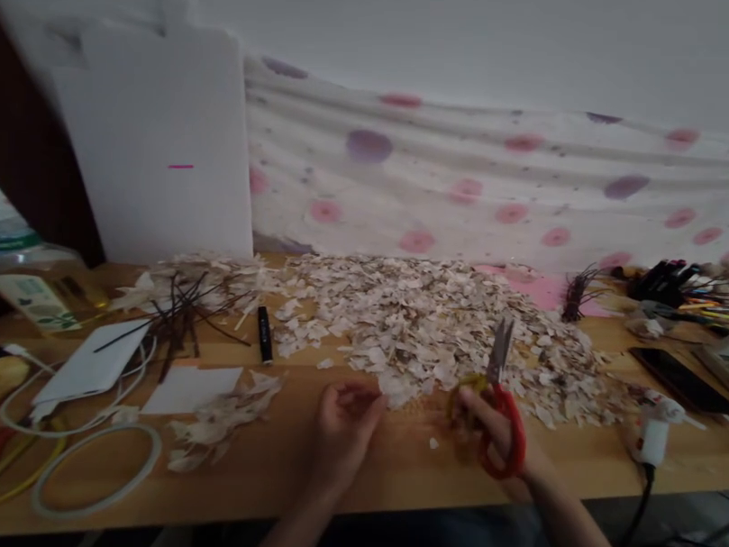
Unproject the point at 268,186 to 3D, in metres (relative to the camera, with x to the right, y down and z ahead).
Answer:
(-0.207, -0.254, 0.640)

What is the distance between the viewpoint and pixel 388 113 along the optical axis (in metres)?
0.497

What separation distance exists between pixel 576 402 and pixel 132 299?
2.443ft

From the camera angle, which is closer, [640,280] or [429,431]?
[429,431]

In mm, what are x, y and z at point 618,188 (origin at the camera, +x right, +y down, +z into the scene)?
(621, -273, 594)

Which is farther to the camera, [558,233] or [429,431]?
[558,233]

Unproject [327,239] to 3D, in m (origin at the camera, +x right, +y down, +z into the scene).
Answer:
(-0.089, -0.118, 0.742)

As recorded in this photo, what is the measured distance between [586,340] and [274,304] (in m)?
0.621

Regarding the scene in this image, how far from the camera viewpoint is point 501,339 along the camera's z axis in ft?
1.058

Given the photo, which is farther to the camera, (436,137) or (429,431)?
(436,137)

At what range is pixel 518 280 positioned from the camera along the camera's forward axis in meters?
0.722

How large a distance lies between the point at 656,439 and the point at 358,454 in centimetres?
37.6

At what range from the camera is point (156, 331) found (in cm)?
50.3

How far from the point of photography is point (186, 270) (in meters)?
0.571

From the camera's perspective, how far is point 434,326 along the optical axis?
517 mm

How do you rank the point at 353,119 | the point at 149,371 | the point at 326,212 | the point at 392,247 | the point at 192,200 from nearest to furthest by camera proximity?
the point at 149,371 < the point at 353,119 < the point at 192,200 < the point at 326,212 < the point at 392,247

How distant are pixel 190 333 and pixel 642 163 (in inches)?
40.01

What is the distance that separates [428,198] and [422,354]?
0.441 m

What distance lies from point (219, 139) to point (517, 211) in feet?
2.174

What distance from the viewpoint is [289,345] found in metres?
0.498

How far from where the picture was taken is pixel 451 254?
0.766 m

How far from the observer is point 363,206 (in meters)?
0.662

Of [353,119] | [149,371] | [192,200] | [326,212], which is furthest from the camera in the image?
[326,212]
